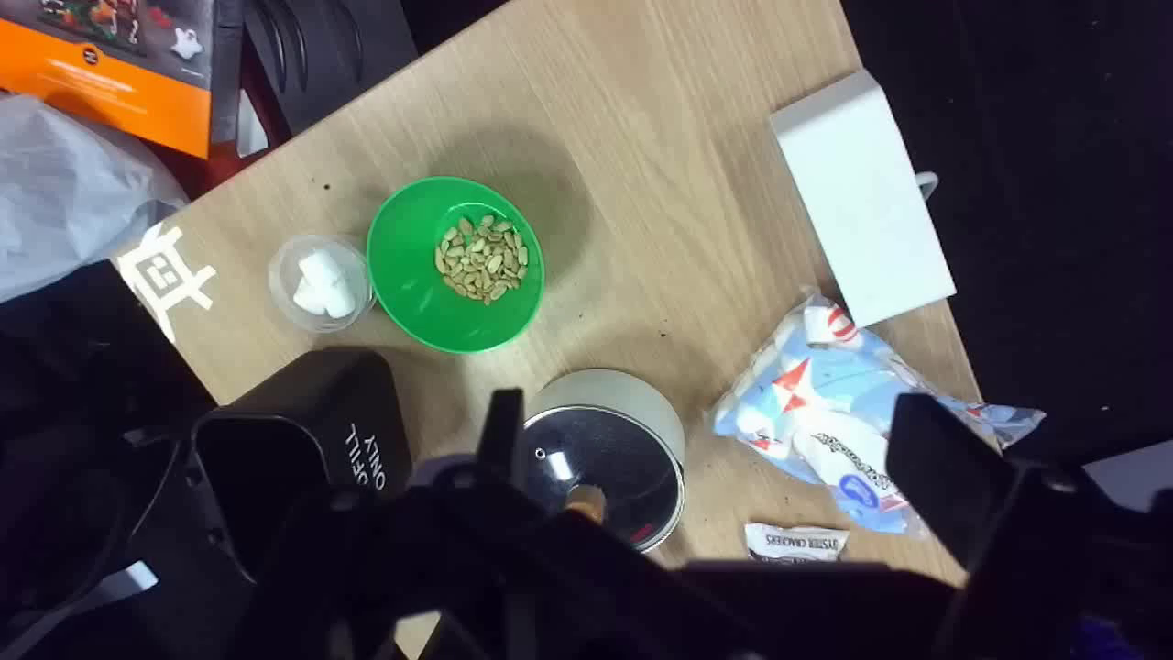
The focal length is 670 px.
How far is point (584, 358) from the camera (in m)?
0.659
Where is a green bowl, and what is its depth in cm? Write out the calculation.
Position in the image: (409, 257)
Edge pixels: (427, 178), (484, 351)
Apparent size = √((484 − 427)² + (351 − 178)²) = 182 px
Real size ≈ 15.5 cm
Distance = focal length × real size ÷ apparent size = 670 × 15.5 ÷ 182 = 57.1 cm
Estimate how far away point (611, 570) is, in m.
0.086
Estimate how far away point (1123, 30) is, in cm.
112.8
